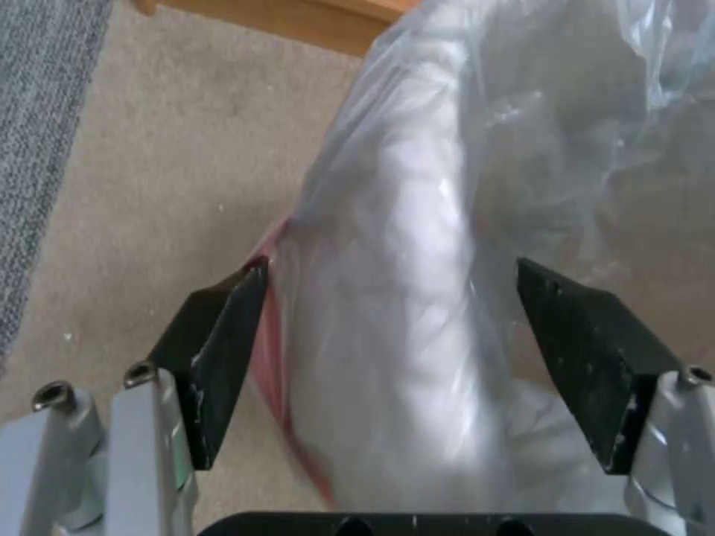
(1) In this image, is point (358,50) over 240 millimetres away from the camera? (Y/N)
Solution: Y
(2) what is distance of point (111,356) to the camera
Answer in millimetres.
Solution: around 282 millimetres
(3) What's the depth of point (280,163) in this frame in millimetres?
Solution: around 378 millimetres
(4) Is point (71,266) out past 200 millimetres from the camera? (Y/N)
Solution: Y
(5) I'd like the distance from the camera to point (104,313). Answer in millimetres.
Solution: around 288 millimetres
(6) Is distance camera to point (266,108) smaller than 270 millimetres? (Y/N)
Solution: N
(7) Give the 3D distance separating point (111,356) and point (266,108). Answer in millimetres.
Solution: around 234 millimetres
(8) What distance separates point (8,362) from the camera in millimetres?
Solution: around 264 millimetres
